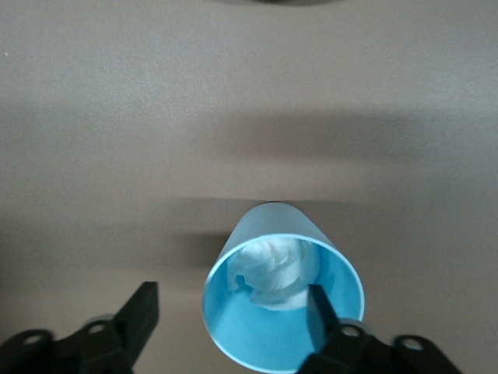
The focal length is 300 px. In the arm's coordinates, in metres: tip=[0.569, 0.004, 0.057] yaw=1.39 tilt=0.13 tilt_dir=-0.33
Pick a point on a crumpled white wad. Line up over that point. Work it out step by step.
Crumpled white wad: at (272, 273)
Spot straight below the gripper: (236, 273)
Error right in the picture ≈ 0.024 m
Error up in the picture ≈ -0.001 m
Picture right, in the arm's axes = (cos(yaw), sin(yaw)) = (cos(1.39), sin(1.39)) = (0.180, 0.984)
Picture up, in the arm's axes = (-sin(yaw), cos(yaw)) = (-0.984, 0.180)
Move = error right × picture right + error up × picture up = 0.024 × (0.180, 0.984) + (-0.001) × (-0.984, 0.180) = (0.005, 0.023) m
New position = tip + move = (0.569, 0.004) + (0.005, 0.023) = (0.574, 0.027) m
Length of the move = √(0.005² + 0.023²) = 0.024 m
Already lined up (within 0.02 m)? 0.024 ≥ 0.02, so no
